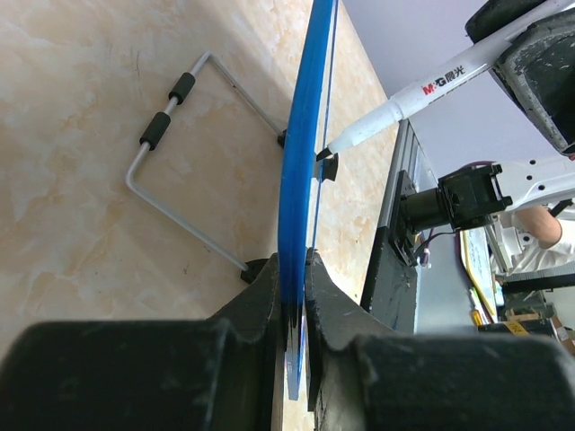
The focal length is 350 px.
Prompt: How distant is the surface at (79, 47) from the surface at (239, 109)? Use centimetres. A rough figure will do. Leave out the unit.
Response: 13

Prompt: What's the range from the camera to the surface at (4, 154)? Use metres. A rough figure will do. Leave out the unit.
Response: 0.16

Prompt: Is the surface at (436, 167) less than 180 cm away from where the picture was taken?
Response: yes

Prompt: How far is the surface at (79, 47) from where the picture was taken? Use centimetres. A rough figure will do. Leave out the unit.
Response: 20

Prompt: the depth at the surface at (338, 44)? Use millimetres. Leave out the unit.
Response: 563

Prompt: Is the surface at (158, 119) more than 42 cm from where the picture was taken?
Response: no

